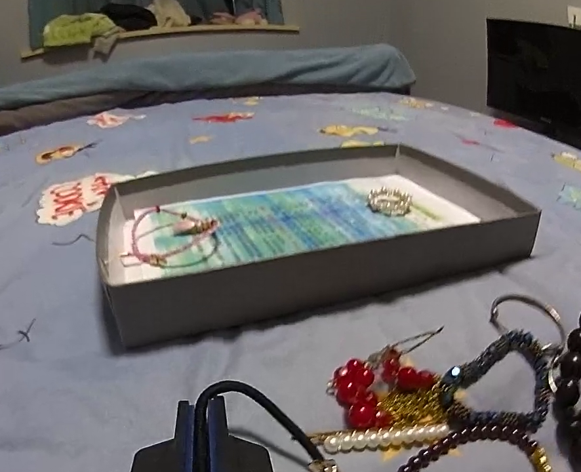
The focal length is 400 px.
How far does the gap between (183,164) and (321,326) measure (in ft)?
1.178

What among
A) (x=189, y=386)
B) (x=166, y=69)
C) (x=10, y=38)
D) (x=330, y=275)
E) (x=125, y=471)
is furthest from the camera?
(x=10, y=38)

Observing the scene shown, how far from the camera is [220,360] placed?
0.169 m

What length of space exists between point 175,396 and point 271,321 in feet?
0.215

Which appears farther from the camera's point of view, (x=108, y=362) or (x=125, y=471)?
(x=108, y=362)

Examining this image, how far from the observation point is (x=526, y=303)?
21.3 cm

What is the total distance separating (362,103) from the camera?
3.382ft

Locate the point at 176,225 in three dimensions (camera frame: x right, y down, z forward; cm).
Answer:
(-8.9, -1.0, 30.9)

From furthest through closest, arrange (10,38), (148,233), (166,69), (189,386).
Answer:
1. (10,38)
2. (166,69)
3. (148,233)
4. (189,386)

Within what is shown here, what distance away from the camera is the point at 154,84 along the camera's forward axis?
3.610 ft

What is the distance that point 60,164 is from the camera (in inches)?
21.20

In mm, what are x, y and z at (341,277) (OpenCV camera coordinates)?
(26, 20, 204)

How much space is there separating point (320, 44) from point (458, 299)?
2530 millimetres

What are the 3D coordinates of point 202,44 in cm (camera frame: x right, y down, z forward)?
(-44.9, -114.6, 215.3)

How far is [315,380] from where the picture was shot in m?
0.160

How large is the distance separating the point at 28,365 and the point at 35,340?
30 mm

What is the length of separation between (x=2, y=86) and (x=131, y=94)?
4.501ft

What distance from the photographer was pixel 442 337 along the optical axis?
0.615 ft

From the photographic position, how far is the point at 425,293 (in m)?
0.222

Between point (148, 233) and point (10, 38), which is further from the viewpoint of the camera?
point (10, 38)

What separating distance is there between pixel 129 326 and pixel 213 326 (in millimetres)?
40

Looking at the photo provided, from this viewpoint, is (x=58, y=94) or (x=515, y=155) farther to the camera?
(x=58, y=94)

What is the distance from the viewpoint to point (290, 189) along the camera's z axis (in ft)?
1.241
